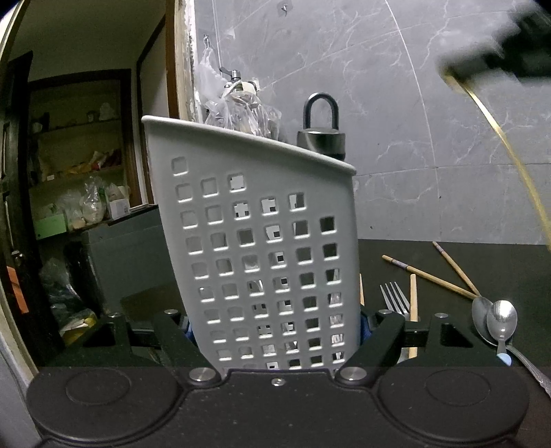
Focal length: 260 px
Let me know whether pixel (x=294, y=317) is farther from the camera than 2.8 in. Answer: Yes.
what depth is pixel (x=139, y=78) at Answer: Roughly 57.6 in from the viewpoint.
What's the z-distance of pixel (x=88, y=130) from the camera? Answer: Maybe 54.6 in.
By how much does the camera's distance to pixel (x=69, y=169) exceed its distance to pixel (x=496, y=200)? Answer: Close to 38.8 in.
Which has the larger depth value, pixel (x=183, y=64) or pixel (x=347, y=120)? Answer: Pixel (x=183, y=64) lies farther out.
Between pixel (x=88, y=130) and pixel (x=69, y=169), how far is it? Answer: I get 12.6 in.
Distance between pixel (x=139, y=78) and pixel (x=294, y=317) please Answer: Estimated: 83.5 in.
